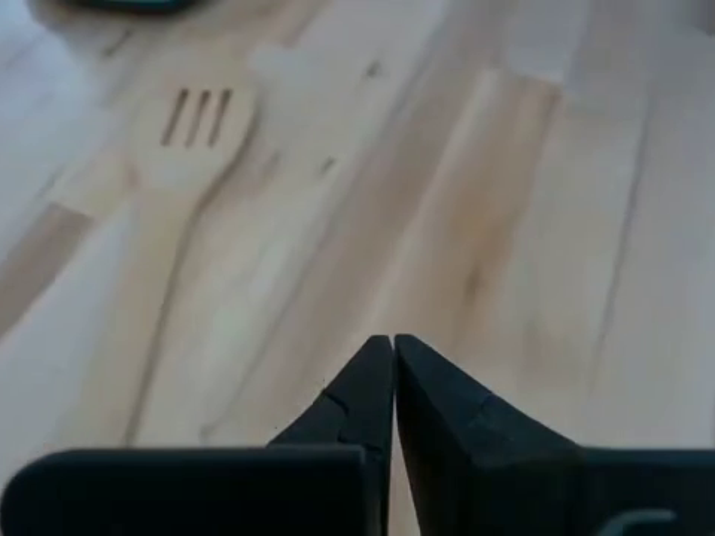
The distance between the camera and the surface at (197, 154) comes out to 9.6 inches.
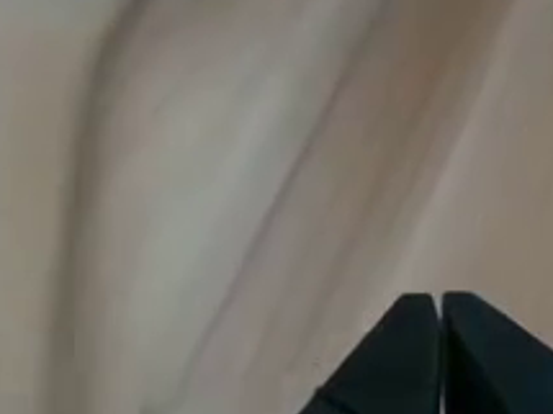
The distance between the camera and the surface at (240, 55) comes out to 8.6 inches.
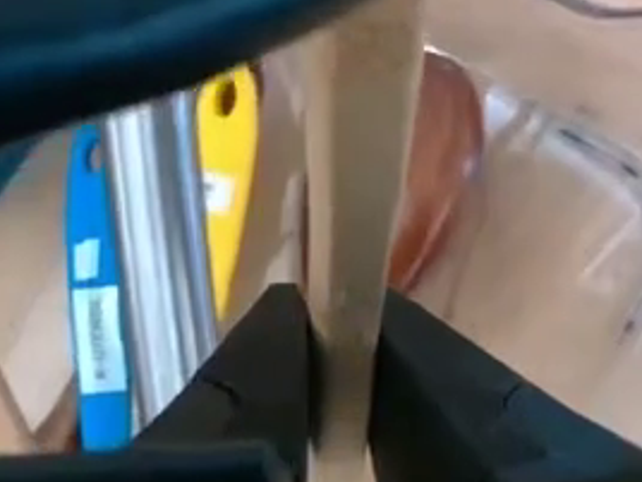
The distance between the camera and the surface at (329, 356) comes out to 3.2 inches.
